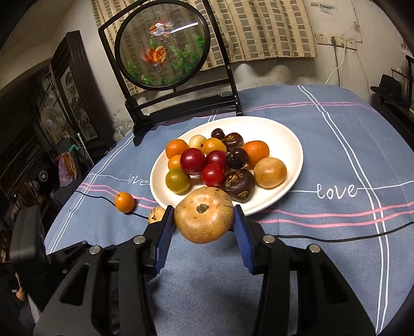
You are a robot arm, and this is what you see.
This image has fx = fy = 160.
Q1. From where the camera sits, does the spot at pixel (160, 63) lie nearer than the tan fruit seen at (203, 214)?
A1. no

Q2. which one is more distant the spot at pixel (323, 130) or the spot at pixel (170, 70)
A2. The spot at pixel (170, 70) lies farther out.

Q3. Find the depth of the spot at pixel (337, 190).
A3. 16.0 cm.

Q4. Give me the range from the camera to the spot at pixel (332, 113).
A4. 27.2 cm or so.

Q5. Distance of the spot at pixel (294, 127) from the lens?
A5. It's roughly 28.9 cm from the lens.

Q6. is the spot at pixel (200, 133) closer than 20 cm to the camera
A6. no

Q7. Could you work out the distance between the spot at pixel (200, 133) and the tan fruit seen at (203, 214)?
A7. Approximately 26.3 cm.

